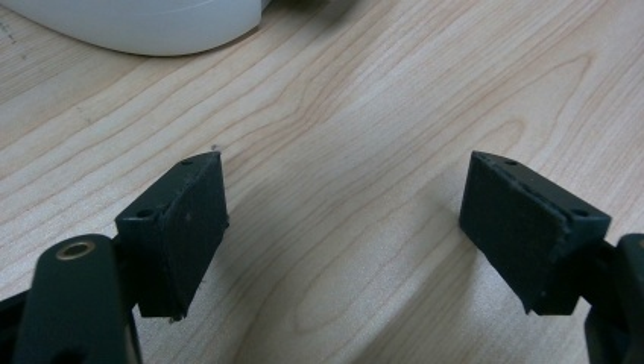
Q1. how far away is the spot at pixel (350, 340) from the camera in this shot
(in centimeters)
A1. 8.9 cm

Q2. how far away is the spot at pixel (204, 314) from the camera in this shot
(in centimeters)
A2. 9.2 cm

Q3. how far away is the spot at pixel (20, 37) from the camera in this shot
(in centimeters)
A3. 13.5 cm

Q4. how far away is the spot at pixel (120, 128) from the camera in this shot
(in centimeters)
A4. 11.7 cm

Q5. how far away is the spot at pixel (175, 249) from the camera in this shot
(in centimeters)
A5. 6.6 cm

